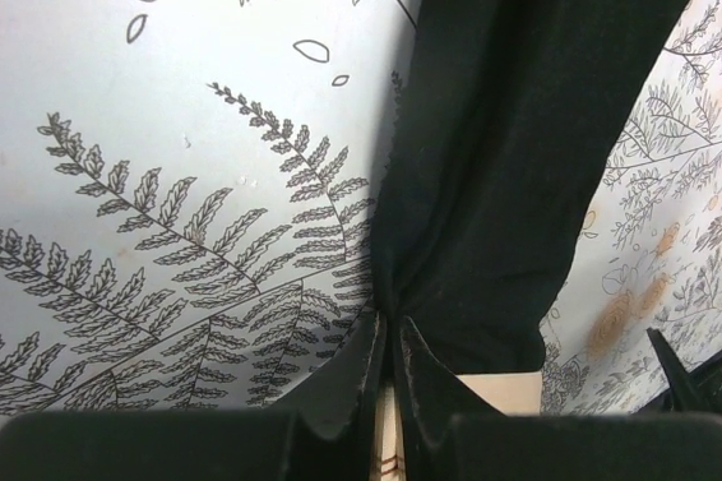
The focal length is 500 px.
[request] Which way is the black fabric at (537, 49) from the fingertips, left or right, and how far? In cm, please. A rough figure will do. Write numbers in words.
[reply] Right four centimetres.
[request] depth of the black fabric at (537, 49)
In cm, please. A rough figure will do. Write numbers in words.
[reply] Twelve centimetres.
